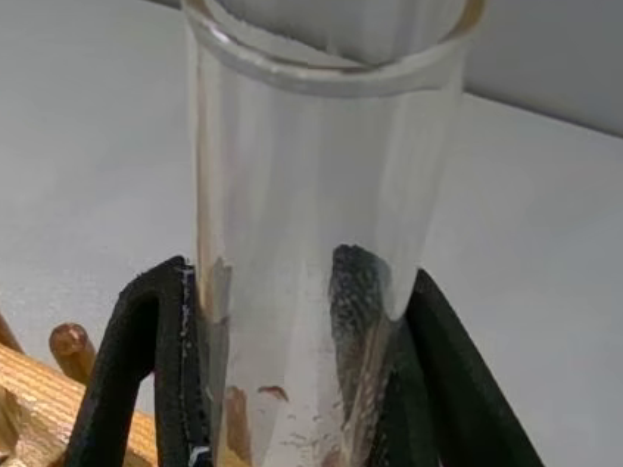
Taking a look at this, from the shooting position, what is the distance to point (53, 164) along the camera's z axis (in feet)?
1.060

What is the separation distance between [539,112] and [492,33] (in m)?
0.032

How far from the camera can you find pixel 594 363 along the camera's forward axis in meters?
0.262

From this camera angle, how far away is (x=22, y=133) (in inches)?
13.18

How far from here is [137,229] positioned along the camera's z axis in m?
0.302

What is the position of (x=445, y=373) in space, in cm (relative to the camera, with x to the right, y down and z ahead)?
(1.6, 1.8, 12.1)

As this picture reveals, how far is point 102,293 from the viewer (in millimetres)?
285

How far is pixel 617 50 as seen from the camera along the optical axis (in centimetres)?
29.5

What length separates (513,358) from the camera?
10.39 inches

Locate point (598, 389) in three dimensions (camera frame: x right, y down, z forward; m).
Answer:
(0.074, 0.041, 0.257)

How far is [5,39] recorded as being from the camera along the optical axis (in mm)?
371

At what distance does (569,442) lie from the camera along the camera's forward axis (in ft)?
0.810

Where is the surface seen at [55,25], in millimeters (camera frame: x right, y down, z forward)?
(-100, -80, 373)
